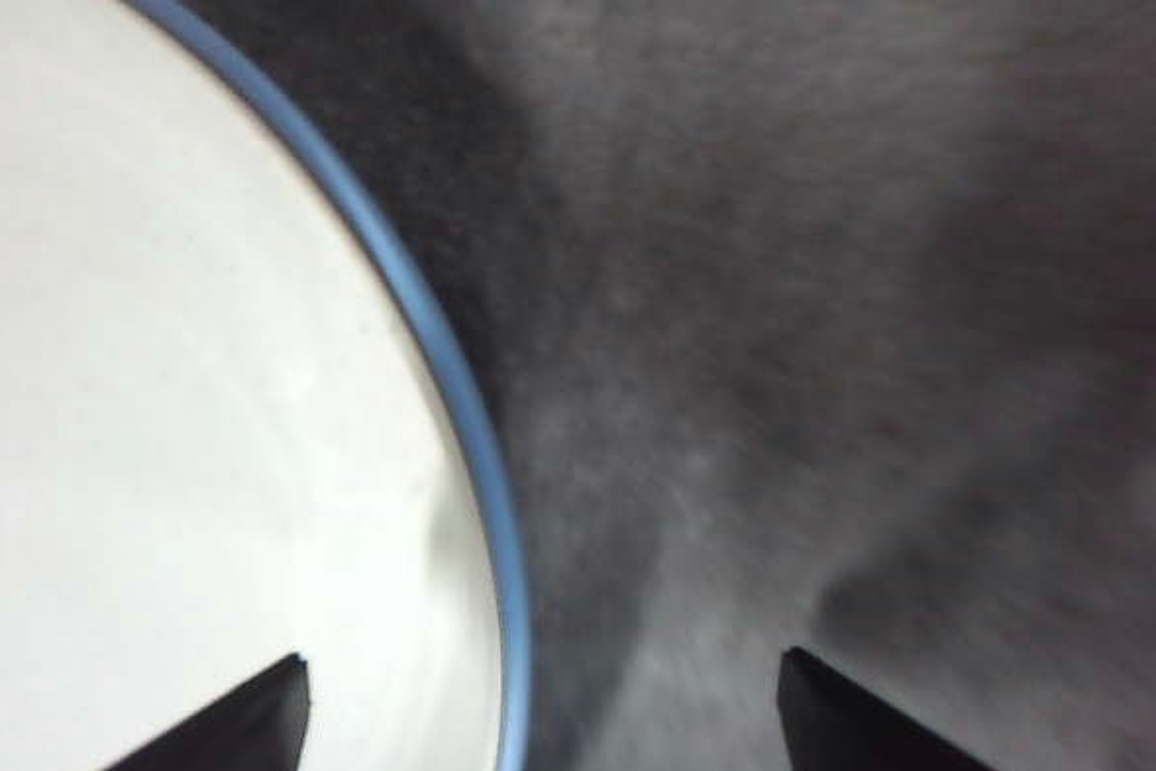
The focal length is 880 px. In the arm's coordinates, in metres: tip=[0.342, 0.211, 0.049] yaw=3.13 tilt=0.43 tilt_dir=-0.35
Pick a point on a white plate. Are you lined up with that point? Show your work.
White plate: at (154, 491)
Going straight down, the gripper lands at: (598, 629)
Error right in the image ≈ -0.078 m
Error up in the image ≈ 0.016 m
Image right, in the arm's axes = (cos(yaw), sin(yaw)) = (cos(3.13), sin(3.13)) = (-1.000, 0.012)
Image up, in the arm's axes = (-sin(yaw), cos(yaw)) = (-0.012, -1.000)
Move = error right × image right + error up × image up = -0.078 × (-1.000, 0.012) + 0.016 × (-0.012, -1.000) = (0.078, -0.017) m
Target = tip + move = (0.342, 0.211) + (0.078, -0.017) = (0.420, 0.194) m
Distance to move = √(0.078² + (-0.017)²) = 0.080 m
Lined up (within 0.02 m)? 0.080 ≥ 0.02, so no
